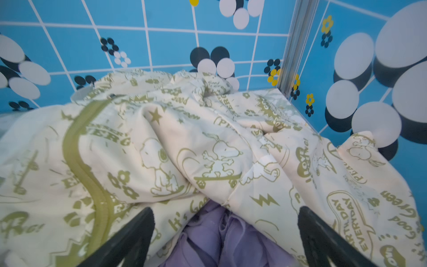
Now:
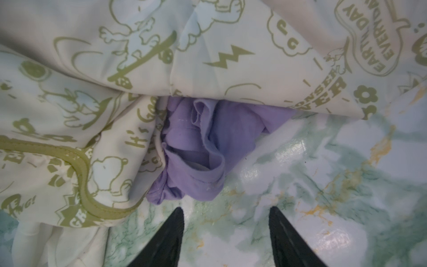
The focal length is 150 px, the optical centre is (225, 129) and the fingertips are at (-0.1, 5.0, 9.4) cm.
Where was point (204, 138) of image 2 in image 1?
[232, 250]
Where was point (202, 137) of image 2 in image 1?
[228, 249]
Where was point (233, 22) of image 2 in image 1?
[271, 181]
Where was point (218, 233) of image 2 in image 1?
out of view
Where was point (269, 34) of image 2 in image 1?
[290, 198]
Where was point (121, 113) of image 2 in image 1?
[180, 197]
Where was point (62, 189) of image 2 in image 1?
[72, 231]
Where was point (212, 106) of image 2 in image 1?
[244, 227]
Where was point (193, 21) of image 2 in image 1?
[251, 171]
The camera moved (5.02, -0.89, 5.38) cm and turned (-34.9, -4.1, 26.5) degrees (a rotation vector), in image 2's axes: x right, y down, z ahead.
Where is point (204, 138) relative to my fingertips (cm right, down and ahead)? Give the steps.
Same point in image 1: (232, 250)
Lens distortion: small
Corrected for the turn = (232, 250) rotated by (34.9, 4.1, -26.5) degrees = (264, 129)
Shift in x = 264 - 204 = 60 px
Pixels from centre = 264 - 225 = 39 px
Depth = (focal length × move right - pixels from centre × move ahead) / shift = (150 × 5.02 - 39 × 5.38) / 60 = (753 - 209.82) / 60 = 543.18 / 60 = 9.1 cm
Right of the camera = (x - centre x) × depth / focal length = (204 - 225) × 9.1 / 150 = -1.3 cm
Down from the camera = (y - centre y) × depth / focal length = (138 - 129) × 9.1 / 150 = 0.5 cm
From the fingertips = (right, down, depth) - fingertips = (-1.3, 0.5, 9.1) - (-0.1, 5.0, 9.4) = (-1.2, -4.5, -0.3) cm
Would closing now pinch that exact spot? no
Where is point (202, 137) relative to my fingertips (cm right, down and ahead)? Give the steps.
Same point in image 1: (228, 249)
Lens distortion: small
Corrected for the turn = (228, 249) rotated by (34.9, 4.1, -26.5) degrees = (261, 129)
Shift in x = 261 - 202 = 59 px
Pixels from centre = 261 - 225 = 36 px
Depth = (focal length × move right - pixels from centre × move ahead) / shift = (150 × 5.02 - 36 × 5.38) / 59 = (753 - 193.68) / 59 = 559.32 / 59 = 9.5 cm
Right of the camera = (x - centre x) × depth / focal length = (202 - 225) × 9.5 / 150 = -1.5 cm
Down from the camera = (y - centre y) × depth / focal length = (137 - 129) × 9.5 / 150 = 0.5 cm
From the fingertips = (right, down, depth) - fingertips = (-1.5, 0.5, 9.5) - (-0.1, 5.0, 9.4) = (-1.4, -4.5, 0.1) cm
Would closing now pinch that exact spot? no
